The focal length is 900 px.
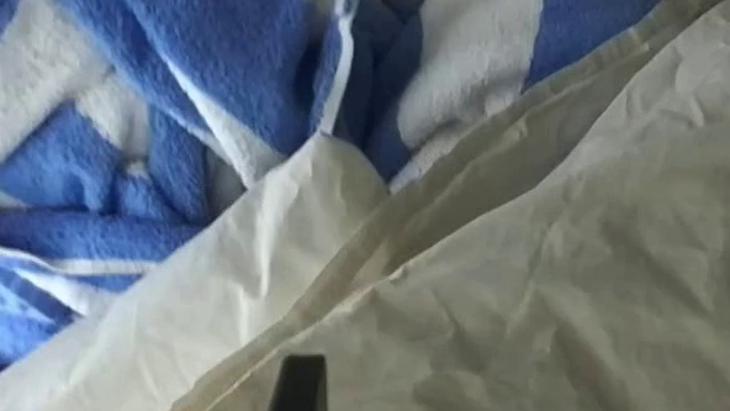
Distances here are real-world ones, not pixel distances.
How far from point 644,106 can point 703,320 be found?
11.1 centimetres

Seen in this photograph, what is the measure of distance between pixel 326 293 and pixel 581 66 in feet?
0.566

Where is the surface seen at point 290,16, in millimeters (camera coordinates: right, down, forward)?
(-34, -87, 431)

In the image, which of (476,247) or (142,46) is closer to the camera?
(476,247)

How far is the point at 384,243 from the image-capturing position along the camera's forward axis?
370mm

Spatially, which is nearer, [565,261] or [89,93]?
[565,261]

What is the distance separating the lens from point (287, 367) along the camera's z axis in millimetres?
146

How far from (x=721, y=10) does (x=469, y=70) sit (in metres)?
0.120

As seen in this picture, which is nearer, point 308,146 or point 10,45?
point 308,146

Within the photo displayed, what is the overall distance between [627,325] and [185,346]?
179 millimetres

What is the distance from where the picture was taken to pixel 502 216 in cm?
32.8

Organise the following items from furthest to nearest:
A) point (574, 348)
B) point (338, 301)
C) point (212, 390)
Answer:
point (338, 301) → point (574, 348) → point (212, 390)

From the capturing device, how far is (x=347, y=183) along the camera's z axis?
36.7 cm

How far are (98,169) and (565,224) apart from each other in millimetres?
238

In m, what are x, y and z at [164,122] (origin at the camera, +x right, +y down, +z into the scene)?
(-0.095, -0.039, 0.441)

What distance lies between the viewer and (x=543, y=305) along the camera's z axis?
0.307 meters

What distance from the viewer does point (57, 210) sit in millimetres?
474

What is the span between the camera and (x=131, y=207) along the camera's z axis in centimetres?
45.9

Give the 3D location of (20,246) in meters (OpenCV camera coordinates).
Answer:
(-0.178, 0.022, 0.478)

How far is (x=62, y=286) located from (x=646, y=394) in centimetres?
32.6

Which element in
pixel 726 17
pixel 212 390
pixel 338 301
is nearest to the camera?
pixel 212 390

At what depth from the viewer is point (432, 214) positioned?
0.386 meters

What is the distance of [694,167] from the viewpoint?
0.338 meters
